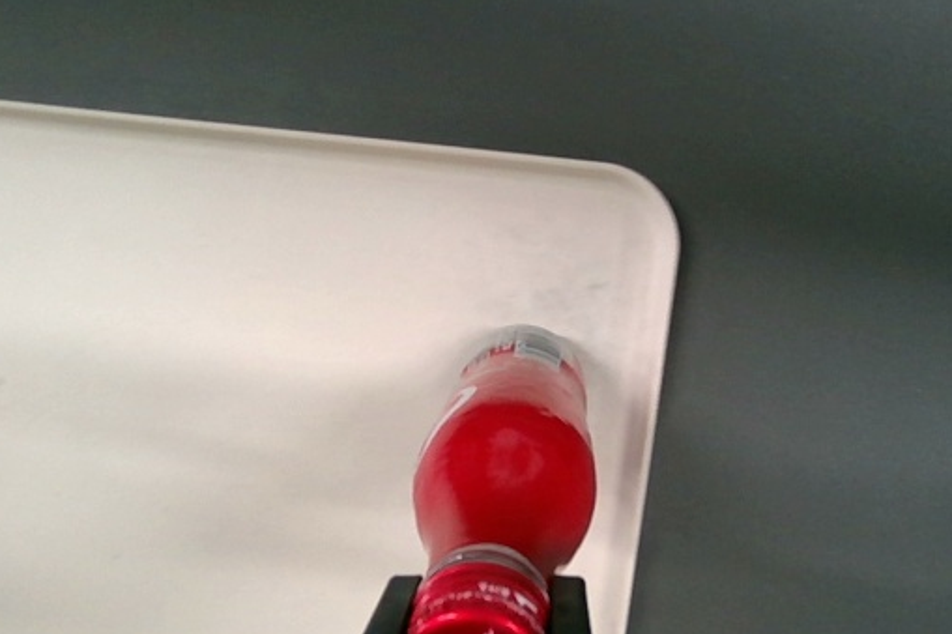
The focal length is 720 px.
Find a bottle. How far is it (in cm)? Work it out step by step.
Location: (505, 468)
Opposite edges: (415, 502), (576, 548)
Span in the image = √((576 - 415)² + (548 - 502)²) = 167 px
Actual span ≈ 4.1 cm
Depth = focal length · actual span / span in the image = 720 · 4.1 / 167 = 17.7 cm
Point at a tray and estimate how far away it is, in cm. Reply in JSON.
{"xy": [195, 333], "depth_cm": 32.1}
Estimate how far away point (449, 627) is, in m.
0.125
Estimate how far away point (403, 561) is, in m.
0.322
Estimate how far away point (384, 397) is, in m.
0.317
